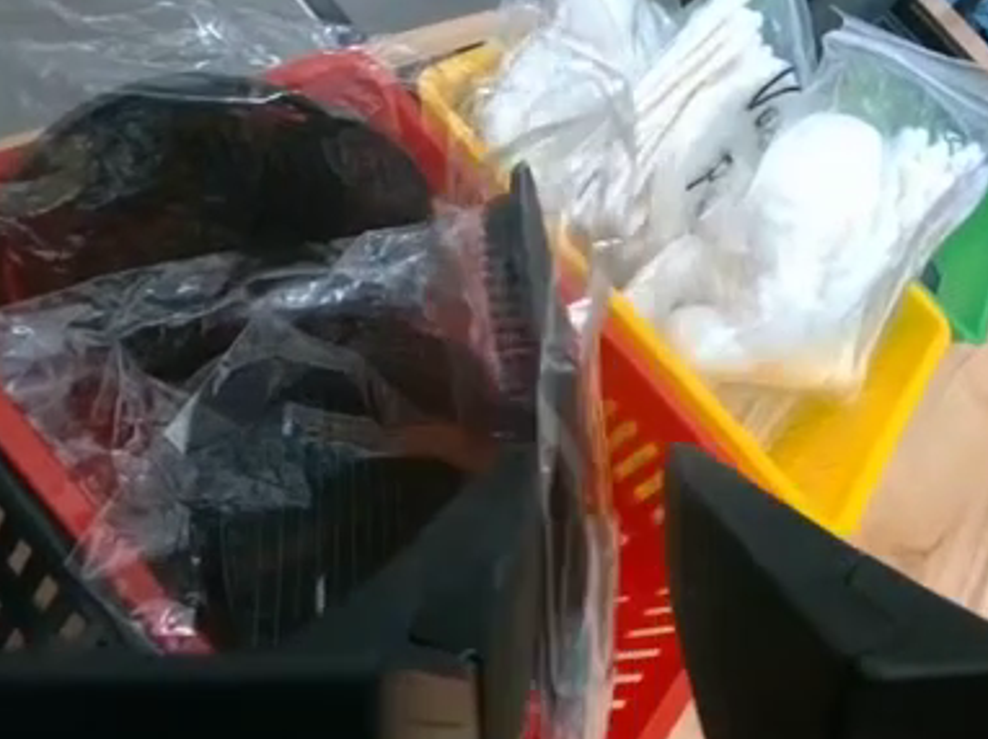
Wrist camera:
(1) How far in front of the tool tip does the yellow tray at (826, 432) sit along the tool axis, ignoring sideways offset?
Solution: 123 mm
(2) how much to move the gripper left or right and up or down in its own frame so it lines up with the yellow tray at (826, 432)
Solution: 74 mm to the right, then 55 mm down
